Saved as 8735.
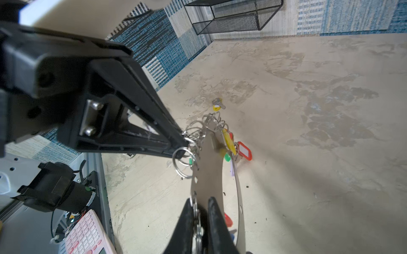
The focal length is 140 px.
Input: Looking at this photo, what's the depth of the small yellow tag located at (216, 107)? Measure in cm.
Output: 40.9 centimeters
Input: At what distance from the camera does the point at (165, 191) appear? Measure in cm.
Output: 31.5 centimeters
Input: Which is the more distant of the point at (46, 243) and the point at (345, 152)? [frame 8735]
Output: the point at (46, 243)
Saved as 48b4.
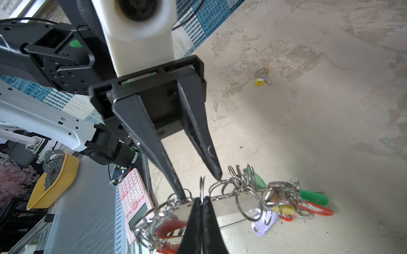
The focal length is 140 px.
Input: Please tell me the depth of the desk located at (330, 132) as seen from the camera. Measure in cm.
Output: 22.2 centimeters
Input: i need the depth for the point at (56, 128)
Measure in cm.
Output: 30.4 centimeters
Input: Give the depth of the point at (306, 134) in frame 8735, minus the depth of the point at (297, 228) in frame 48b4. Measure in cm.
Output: 6.7 centimeters
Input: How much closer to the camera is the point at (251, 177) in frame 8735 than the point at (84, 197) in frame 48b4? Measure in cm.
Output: 27.0 centimeters
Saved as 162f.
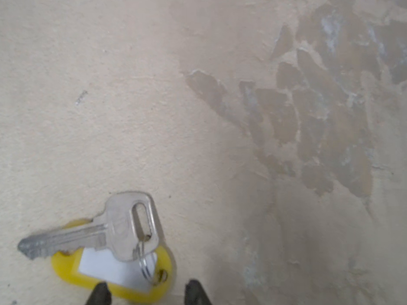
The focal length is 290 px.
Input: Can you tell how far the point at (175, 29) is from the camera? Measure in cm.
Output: 14.2 centimeters
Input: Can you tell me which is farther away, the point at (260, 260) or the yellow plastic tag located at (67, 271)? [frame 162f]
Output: the point at (260, 260)
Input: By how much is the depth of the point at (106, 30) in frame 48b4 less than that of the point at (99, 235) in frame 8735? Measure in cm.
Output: 21.7 centimeters
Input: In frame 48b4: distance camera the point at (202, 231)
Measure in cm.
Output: 6.7 centimeters
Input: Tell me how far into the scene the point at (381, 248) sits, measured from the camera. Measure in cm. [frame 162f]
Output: 17.8 centimeters
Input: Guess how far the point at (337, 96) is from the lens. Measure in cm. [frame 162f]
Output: 18.1 centimeters
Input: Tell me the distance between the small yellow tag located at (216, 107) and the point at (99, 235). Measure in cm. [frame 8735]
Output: 38.1 centimeters
